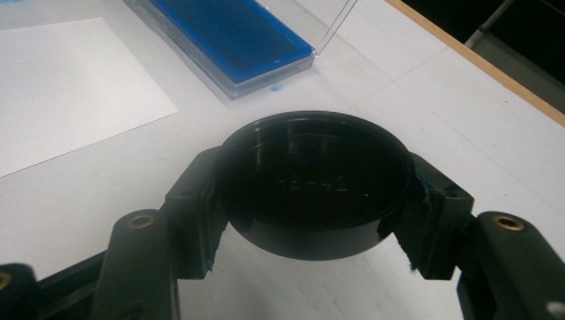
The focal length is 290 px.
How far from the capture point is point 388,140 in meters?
0.08

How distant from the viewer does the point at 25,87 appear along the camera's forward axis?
159 mm

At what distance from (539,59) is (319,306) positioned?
5.573 feet

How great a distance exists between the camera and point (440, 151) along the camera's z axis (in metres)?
0.23

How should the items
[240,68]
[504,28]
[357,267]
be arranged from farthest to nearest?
[504,28]
[240,68]
[357,267]

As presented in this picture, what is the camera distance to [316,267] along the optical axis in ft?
0.48

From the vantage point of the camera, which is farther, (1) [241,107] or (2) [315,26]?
(2) [315,26]

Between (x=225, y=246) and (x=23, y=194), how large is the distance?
0.305ft

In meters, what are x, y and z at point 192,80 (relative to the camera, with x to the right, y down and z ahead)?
(-0.061, -0.055, 0.198)

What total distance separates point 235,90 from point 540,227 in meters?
0.24

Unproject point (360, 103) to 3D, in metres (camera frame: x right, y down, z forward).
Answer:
(0.065, -0.047, 0.238)

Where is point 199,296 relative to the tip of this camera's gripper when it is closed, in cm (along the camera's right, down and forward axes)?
(-4.4, 5.0, 1.2)

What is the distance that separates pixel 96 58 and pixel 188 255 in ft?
0.59

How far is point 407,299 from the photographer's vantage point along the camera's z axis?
15.1 centimetres

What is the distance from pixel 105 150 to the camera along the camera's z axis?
0.15 m

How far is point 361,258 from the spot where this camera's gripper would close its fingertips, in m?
0.07

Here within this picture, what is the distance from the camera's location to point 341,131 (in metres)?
0.09

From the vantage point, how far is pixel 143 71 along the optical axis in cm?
19.1

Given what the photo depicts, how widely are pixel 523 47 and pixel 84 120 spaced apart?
172.6 centimetres

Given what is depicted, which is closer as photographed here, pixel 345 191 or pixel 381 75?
pixel 345 191

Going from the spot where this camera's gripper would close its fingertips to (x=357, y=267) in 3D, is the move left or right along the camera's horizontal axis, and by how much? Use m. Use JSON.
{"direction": "right", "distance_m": 0.032}

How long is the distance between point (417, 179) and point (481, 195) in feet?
0.61

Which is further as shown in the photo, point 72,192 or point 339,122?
point 72,192

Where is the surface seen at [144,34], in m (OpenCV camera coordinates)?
(-0.101, -0.094, 0.212)

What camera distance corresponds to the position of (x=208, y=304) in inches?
4.87

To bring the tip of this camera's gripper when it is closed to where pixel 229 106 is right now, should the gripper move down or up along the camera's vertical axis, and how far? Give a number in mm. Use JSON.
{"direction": "up", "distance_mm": 45}

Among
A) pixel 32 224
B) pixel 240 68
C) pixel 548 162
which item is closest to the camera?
pixel 32 224
